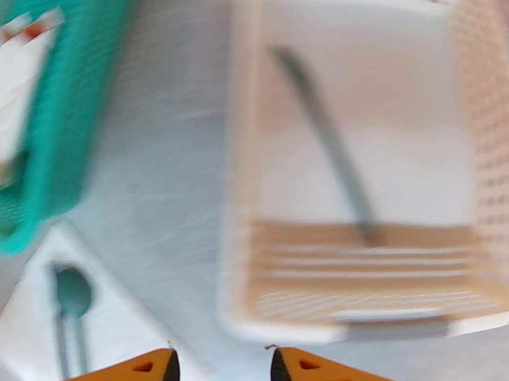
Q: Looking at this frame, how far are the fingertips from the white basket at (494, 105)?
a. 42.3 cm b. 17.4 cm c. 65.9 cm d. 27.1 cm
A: d
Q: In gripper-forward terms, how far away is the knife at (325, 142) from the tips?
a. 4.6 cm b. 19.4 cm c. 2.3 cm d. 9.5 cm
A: b
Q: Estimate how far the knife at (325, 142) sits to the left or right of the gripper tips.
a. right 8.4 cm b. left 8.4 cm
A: a
